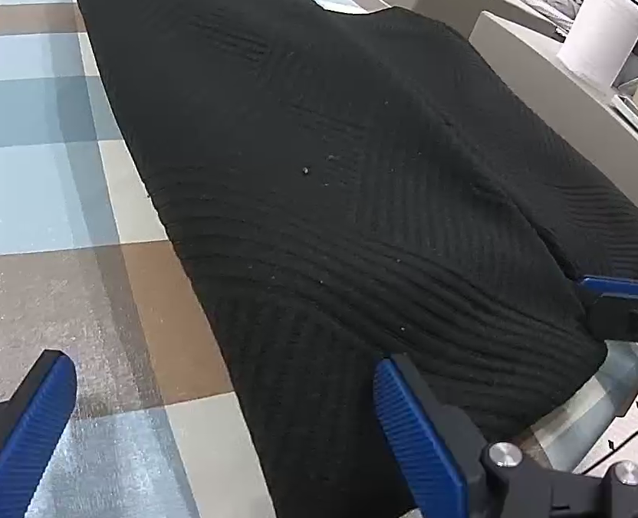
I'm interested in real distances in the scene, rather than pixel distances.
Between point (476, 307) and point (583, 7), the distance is 56 cm.
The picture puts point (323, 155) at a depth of 18 cm.
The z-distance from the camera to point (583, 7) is 49 cm.
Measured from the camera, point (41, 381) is 9 cm away.
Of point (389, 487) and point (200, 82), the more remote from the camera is point (200, 82).
